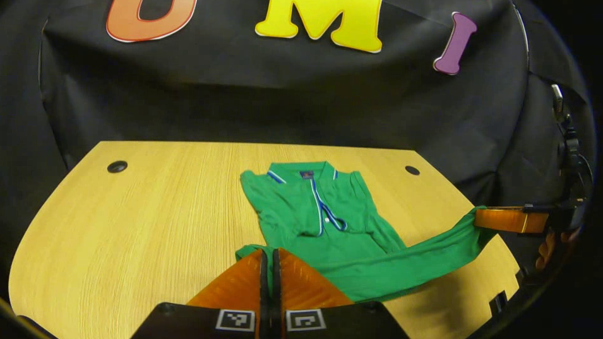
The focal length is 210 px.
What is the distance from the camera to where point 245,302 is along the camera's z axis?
6.8cm

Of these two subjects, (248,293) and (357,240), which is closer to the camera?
(248,293)

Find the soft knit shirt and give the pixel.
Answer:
(317, 215)

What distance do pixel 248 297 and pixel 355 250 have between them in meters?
0.20

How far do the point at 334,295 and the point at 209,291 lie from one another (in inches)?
2.34

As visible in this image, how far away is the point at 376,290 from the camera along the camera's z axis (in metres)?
0.18

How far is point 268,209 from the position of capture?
27.7cm

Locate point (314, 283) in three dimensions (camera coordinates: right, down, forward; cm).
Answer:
(0.9, 6.8, 9.1)

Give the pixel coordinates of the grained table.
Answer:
(137, 240)

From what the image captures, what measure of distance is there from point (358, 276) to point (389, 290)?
0.05 m

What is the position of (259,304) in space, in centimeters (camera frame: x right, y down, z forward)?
(-1.5, 6.7, 6.9)

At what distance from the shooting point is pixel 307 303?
72 millimetres

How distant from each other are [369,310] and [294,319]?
30 mm

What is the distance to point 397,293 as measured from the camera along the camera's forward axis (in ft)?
0.60

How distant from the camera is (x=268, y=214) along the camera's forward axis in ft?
0.88

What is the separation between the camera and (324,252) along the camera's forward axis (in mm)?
232

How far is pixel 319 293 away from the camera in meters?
0.08

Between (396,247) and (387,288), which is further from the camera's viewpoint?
(396,247)

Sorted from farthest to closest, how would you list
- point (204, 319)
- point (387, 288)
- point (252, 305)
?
point (387, 288)
point (252, 305)
point (204, 319)
